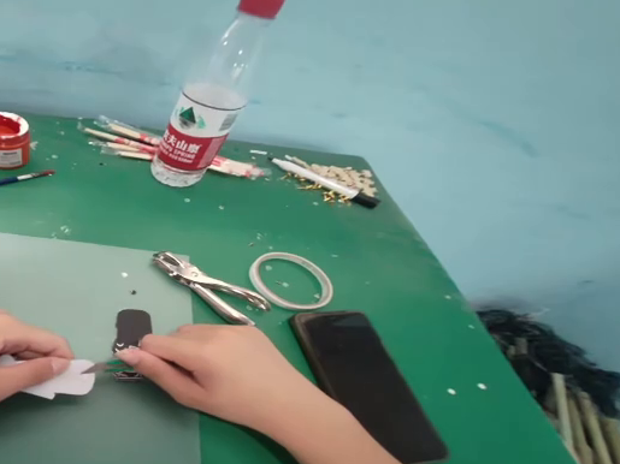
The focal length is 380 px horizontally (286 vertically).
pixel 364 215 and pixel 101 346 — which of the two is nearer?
pixel 101 346

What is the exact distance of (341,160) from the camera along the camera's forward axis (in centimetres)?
73.3

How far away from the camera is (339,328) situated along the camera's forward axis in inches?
15.31

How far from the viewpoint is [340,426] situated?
0.877 feet

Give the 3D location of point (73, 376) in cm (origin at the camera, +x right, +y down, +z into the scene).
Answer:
(-14.3, 12.5, 20.4)

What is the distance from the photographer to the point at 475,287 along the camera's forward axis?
160.4 cm

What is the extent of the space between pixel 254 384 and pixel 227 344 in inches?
1.47

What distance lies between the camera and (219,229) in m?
0.431

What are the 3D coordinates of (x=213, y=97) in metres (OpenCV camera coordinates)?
(-0.086, -0.166, 0.376)

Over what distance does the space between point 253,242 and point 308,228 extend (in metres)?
0.087

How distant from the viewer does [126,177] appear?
42.0cm

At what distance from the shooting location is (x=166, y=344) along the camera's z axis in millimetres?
237

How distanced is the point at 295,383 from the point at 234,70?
0.340 metres

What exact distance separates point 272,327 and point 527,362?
1584 millimetres

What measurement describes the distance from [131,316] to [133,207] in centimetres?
17.0

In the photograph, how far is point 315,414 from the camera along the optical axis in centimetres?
26.0

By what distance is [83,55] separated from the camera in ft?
1.422

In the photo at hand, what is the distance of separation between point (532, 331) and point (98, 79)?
1837 mm

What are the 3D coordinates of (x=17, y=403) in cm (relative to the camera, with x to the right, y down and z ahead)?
(-18.9, 16.0, 19.6)
